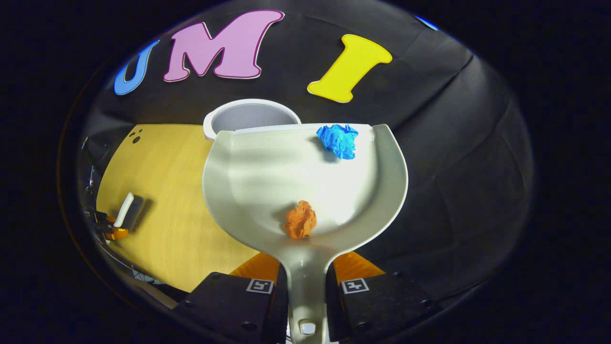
Query: Not the pixel distance, the real one: how far is the blue paper ball near (339, 140) from the orange paper ball near (300, 220)? Give it in cm. Format: JSON
Result: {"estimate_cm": 10.1}
Query: how wide would u say the blue paper ball near (339, 140) is
Give it in cm. Format: JSON
Result: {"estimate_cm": 3.8}
Query: The open white ribbed bin is how far from the camera? Give it in cm. Format: JSON
Result: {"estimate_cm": 38.7}
Query: Based on this photo, what's the distance between the open white ribbed bin near (238, 117) and the white dustpan near (267, 182)? Give it in cm. Format: JSON
Result: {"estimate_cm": 33.7}
Query: The orange paper ball near (300, 220) is how far from the camera? Give it in cm. Format: JSON
Result: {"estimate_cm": 14.1}
